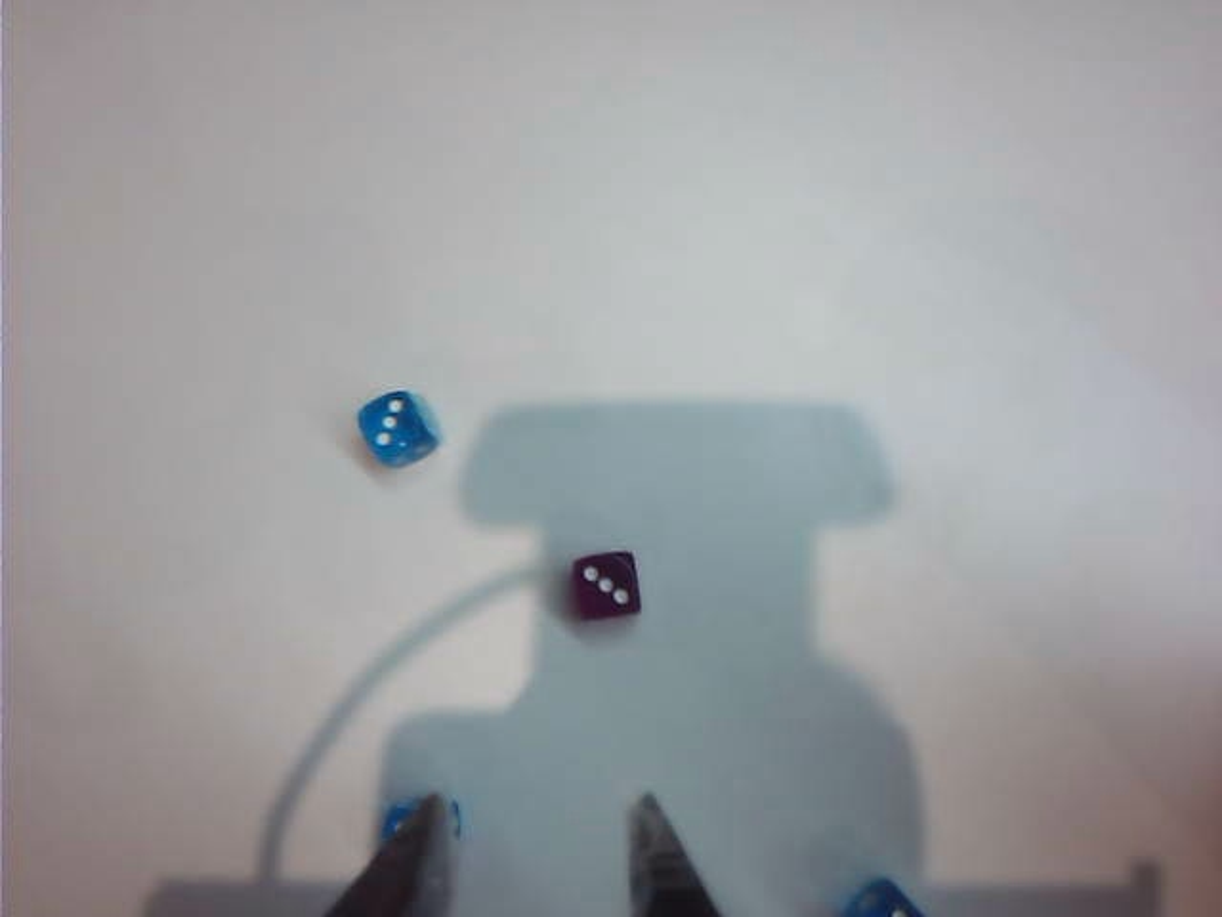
[request] Suppose I flip the picture like a mirror. Where does the purple dice at (604,577) land relative to the blue die at (401,430): right or left?
A. right
B. left
[reply] B.
[request] Which way does the blue die at (401,430) slide in the picture if it's pulled toward the purple dice at (604,577), right or left?
A. left
B. right
[reply] B.
